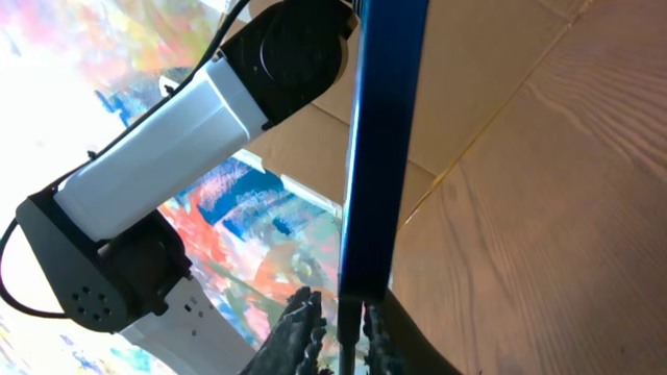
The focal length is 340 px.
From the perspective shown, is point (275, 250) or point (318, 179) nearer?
point (318, 179)

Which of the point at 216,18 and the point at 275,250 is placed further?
the point at 275,250

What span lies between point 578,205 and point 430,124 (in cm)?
40.4

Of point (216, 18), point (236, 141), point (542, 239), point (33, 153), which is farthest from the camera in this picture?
point (33, 153)

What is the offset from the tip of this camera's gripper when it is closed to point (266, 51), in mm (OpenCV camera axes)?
(-36, -110, 94)

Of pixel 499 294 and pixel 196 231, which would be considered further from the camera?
pixel 196 231

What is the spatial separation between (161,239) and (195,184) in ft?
2.319

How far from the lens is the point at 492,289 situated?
16.84 inches

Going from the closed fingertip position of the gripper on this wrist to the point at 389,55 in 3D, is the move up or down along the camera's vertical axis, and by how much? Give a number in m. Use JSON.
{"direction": "up", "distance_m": 0.053}

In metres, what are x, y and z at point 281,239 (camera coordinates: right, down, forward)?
(-0.143, 0.158, 1.004)

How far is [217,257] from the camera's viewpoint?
109.4 centimetres

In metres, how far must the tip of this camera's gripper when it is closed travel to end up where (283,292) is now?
1.072

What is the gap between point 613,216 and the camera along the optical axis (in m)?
0.321

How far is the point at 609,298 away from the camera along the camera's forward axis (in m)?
0.284

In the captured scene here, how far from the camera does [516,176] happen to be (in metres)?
0.511

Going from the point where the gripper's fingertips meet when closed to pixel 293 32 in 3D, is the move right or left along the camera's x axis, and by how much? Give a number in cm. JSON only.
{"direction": "left", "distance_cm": 2.0}

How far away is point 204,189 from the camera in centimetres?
97.6

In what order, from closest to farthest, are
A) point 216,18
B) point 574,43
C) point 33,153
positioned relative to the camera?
point 574,43, point 216,18, point 33,153

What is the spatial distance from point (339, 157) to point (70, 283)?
624 millimetres

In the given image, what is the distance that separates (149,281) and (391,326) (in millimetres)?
283

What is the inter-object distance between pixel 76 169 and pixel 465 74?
657 mm

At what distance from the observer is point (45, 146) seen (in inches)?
38.57

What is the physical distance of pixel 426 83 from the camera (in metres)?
0.695

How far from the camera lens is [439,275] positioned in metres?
0.568

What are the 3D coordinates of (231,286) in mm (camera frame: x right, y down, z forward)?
(-334, 343, 1146)

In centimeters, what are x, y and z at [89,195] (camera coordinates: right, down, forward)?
(-17.4, 0.7, 24.3)

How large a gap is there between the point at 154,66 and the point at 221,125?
743 mm
